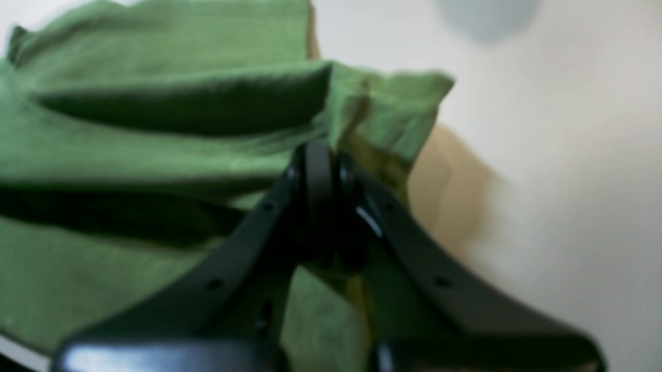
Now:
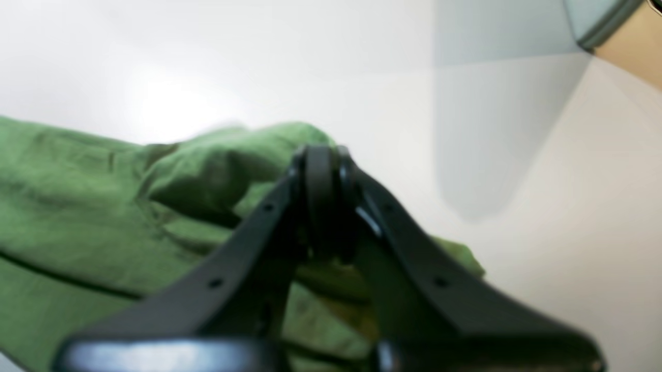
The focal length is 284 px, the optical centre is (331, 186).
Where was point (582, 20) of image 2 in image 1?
out of view
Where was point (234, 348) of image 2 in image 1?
on the gripper
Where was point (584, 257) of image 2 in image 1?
[634, 64]
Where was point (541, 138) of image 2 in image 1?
out of view
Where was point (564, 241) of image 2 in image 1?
[608, 50]
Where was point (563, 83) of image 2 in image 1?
out of view
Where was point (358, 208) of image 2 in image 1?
on the gripper
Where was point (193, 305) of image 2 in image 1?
on the gripper
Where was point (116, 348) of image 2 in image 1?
on the gripper
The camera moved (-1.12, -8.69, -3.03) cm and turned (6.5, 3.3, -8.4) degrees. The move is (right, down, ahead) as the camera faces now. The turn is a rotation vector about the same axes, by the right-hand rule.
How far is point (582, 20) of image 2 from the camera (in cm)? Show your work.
In image 1: out of view, so can't triangulate
Estimated depth ≈ 31.4 cm
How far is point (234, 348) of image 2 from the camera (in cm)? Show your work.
In image 1: it moves with the camera, so can't triangulate
Estimated depth ≈ 3.8 cm
